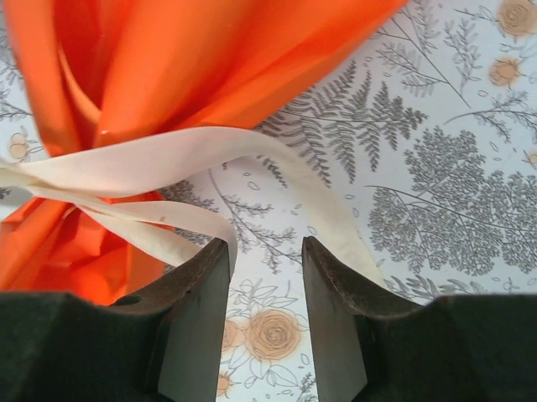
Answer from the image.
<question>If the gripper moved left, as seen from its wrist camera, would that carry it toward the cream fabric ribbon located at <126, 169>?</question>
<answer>yes</answer>
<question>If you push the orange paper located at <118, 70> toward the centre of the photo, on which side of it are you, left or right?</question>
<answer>left</answer>
